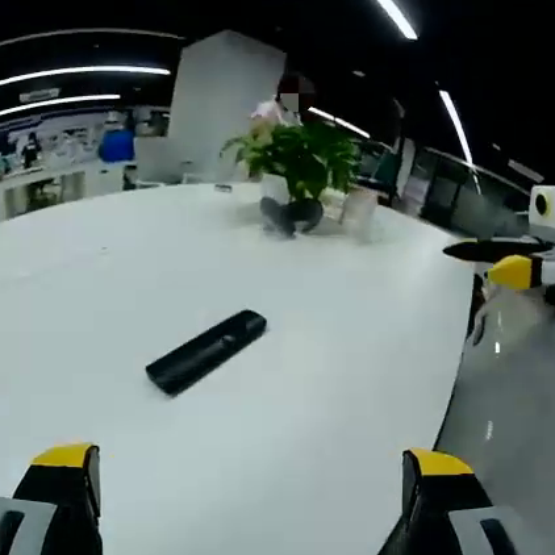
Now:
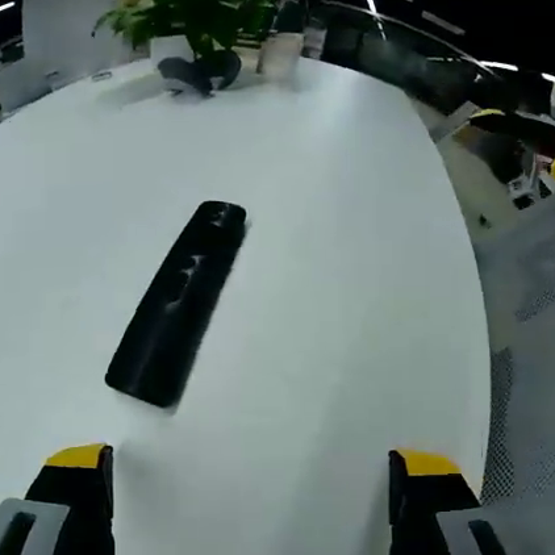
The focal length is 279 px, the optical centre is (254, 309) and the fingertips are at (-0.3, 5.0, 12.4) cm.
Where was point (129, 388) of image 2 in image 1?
[158, 379]
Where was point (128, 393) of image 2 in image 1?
[155, 382]
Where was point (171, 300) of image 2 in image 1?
[203, 348]
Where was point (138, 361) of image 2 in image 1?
[172, 367]
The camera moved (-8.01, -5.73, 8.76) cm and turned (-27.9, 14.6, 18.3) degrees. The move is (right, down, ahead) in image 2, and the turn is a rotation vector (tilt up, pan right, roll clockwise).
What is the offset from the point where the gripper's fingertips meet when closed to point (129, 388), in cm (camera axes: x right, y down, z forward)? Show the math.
Same point in image 1: (158, 379)
Lens distortion: noticeable, but triangulation still works here
Without the rotation = (158, 379) rotated by (27.9, -14.6, -18.3) degrees = (82, 284)
Parallax in y = 284 - 388 = -104 px
Pixels from centre = 284 - 309 = -25 px
Depth = (focal length · move down - pixels from centre · move ahead) / parallax = (279 · (-5.73) - (-25) · 8.76) / (-104) = (-1598.67 - (-219)) / (-104) = -1379.67 / (-104) = 13.3 cm
Right of the camera ≈ -6.6 cm
Down from the camera ≈ 4.2 cm
From the fingertips = (right, down, depth) - fingertips = (-6.6, 4.2, 13.3) - (-0.3, 5.0, 12.4) = (-6.3, -0.8, 0.9) cm
Would the fingertips close on that exact spot? no
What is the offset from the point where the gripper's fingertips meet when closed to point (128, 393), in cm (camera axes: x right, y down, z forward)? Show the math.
Same point in image 1: (155, 382)
Lens distortion: noticeable, but triangulation still works here
Without the rotation = (155, 382) rotated by (27.9, -14.6, -18.3) degrees = (80, 288)
Parallax in y = 288 - 393 = -105 px
Pixels from centre = 288 - 309 = -21 px
Depth = (focal length · move down - pixels from centre · move ahead) / parallax = (279 · (-5.73) - (-21) · 8.76) / (-105) = (-1598.67 - (-183.96)) / (-105) = -1414.71 / (-105) = 13.5 cm
Right of the camera ≈ -6.9 cm
Down from the camera ≈ 4.6 cm
From the fingertips = (right, down, depth) - fingertips = (-6.9, 4.6, 13.5) - (-0.3, 5.0, 12.4) = (-6.6, -0.4, 1.1) cm
Would the fingertips close on that exact spot? no
